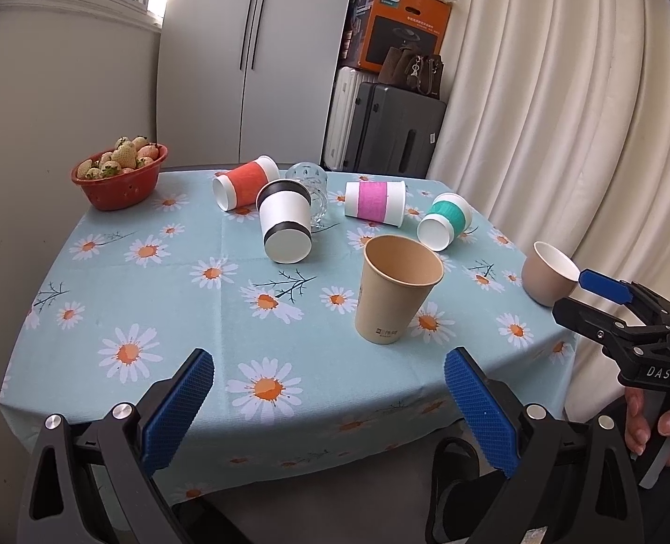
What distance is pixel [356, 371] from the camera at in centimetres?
24.6 centimetres
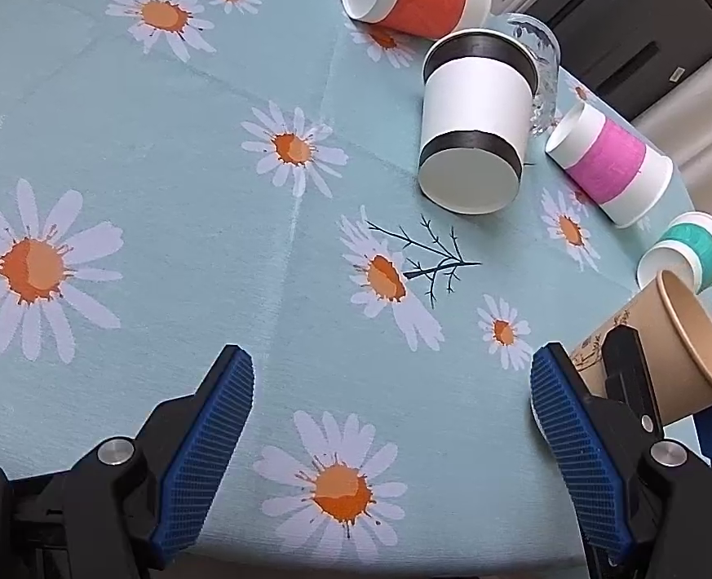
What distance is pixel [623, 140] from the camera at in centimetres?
34.3 centimetres
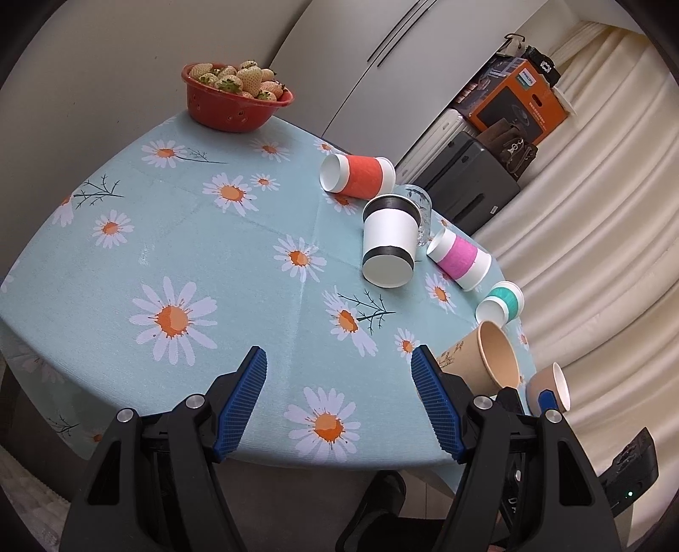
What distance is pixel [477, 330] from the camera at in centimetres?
19.5 centimetres
